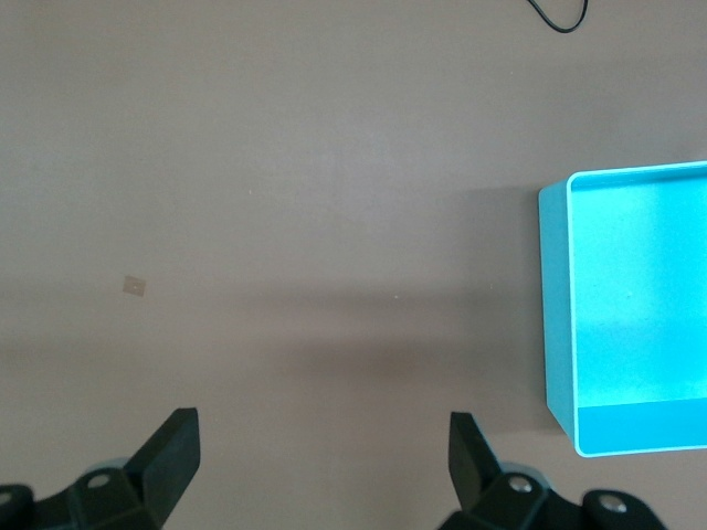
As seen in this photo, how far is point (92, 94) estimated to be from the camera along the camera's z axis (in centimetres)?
55.0

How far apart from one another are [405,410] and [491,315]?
17.4 cm

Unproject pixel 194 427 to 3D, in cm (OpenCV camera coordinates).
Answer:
(-5.6, 5.6, 14.7)

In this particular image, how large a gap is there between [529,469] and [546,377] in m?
0.14

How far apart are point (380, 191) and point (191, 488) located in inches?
19.55

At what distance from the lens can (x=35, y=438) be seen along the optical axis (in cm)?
60.8

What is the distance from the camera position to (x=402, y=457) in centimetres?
59.3

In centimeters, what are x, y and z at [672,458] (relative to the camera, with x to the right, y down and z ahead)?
(43.3, 26.4, 58.1)

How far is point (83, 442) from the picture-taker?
60.6cm

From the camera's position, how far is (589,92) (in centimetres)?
53.2

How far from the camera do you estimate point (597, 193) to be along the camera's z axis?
0.54m

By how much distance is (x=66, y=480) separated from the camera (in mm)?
612

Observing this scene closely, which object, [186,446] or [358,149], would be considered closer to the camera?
[186,446]

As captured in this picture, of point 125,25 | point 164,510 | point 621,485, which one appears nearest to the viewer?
point 164,510

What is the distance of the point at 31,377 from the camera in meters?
0.60

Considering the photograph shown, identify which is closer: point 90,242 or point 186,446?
point 186,446

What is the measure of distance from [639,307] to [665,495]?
0.891 ft

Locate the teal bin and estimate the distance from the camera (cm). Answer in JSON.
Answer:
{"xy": [557, 310], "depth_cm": 50.7}
